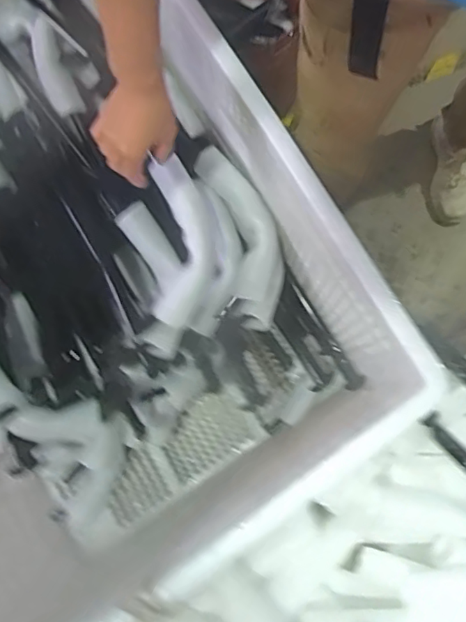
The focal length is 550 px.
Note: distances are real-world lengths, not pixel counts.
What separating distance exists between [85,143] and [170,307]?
0.362 meters

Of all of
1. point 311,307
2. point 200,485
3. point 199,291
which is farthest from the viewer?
point 200,485

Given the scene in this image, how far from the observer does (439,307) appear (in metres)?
1.187

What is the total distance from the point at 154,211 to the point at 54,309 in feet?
1.055

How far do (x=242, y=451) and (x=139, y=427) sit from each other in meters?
0.248

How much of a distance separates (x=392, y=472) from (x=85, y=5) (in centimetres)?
92.8

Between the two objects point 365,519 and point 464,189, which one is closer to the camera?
point 365,519

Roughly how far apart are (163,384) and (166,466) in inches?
8.78

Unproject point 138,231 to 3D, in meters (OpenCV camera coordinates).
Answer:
(-0.155, -0.133, 0.917)

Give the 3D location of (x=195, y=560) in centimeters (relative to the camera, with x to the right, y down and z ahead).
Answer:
(-3.7, 25.4, 60.0)

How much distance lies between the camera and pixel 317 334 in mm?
1010

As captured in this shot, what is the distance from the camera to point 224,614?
0.823 metres

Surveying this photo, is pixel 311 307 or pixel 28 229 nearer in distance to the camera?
pixel 311 307

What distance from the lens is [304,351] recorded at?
1.035 m

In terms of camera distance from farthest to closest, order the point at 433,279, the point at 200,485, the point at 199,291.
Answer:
the point at 433,279 → the point at 200,485 → the point at 199,291

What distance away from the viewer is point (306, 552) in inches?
33.54

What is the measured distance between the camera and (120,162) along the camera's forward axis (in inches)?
24.94

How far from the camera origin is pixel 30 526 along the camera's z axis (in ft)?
3.354

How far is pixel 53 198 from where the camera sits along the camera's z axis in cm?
113.2

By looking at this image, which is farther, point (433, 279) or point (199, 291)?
point (433, 279)

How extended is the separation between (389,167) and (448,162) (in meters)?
0.166

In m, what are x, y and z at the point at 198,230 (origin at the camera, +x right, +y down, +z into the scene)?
(-0.051, -0.120, 0.810)

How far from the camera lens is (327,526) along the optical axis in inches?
33.92
